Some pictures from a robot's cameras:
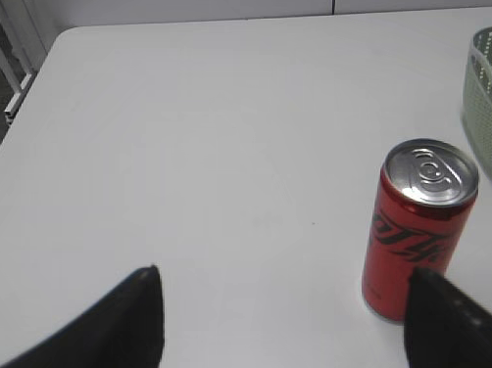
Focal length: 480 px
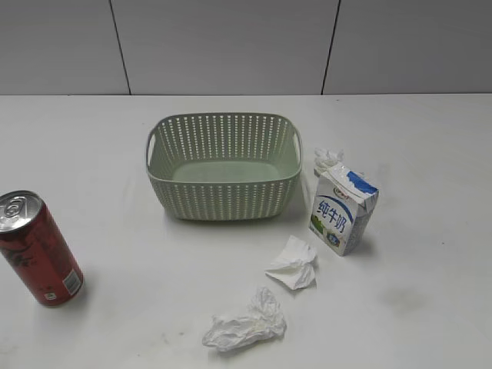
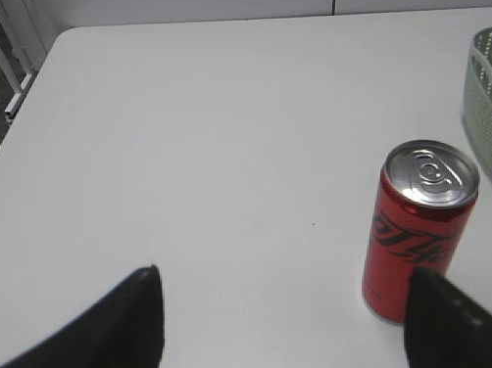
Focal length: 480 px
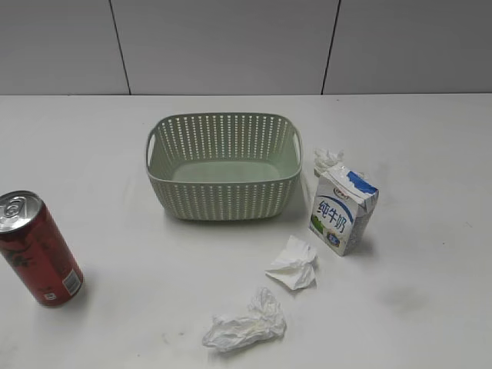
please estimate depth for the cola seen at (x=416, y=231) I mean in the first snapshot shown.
273 mm
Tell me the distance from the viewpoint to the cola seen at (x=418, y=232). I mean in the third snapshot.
273 mm
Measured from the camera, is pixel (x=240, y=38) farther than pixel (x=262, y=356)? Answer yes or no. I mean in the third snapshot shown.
yes
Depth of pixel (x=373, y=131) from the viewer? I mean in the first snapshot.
509 mm
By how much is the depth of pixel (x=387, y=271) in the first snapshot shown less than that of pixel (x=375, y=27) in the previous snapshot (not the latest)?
337 mm
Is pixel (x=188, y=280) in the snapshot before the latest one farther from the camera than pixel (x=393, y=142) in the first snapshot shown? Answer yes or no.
no
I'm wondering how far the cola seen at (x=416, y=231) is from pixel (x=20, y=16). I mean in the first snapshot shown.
673 mm
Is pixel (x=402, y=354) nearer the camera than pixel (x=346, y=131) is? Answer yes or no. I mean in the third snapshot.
yes
